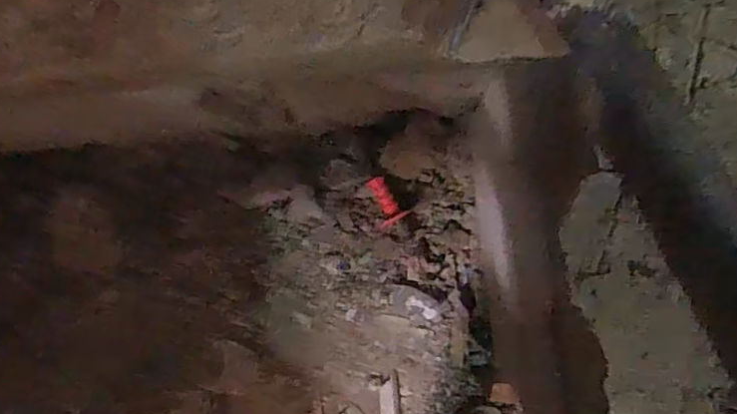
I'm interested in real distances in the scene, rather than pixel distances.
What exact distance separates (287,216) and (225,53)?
0.95 meters

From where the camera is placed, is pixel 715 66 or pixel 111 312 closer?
pixel 715 66

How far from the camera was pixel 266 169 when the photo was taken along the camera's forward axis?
1.19 m

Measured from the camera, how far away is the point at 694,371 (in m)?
0.24

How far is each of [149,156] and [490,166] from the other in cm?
69.1

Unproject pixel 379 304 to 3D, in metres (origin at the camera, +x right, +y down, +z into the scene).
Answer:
(0.023, 0.201, 1.196)

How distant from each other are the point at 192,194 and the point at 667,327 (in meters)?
1.09

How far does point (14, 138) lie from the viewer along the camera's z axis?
3.671ft

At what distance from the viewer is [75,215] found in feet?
3.92

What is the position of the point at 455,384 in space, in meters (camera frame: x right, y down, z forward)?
(0.176, 0.359, 1.172)

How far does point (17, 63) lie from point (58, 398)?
3.898 feet

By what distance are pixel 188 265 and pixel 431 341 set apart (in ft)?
1.74

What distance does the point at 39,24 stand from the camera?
0.27 meters

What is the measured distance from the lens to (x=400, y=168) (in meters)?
1.21

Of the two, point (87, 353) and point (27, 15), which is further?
point (87, 353)

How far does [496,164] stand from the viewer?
1181mm

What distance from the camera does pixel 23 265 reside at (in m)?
1.20

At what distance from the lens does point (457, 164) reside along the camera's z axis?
3.938 ft

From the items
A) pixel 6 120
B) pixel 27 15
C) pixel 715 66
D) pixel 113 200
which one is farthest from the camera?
pixel 113 200

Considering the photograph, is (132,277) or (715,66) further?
(132,277)

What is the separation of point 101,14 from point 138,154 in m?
0.98

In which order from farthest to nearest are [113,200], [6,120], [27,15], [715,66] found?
[113,200], [6,120], [27,15], [715,66]

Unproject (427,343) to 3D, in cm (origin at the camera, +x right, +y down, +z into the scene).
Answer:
(12.0, 27.9, 118.6)
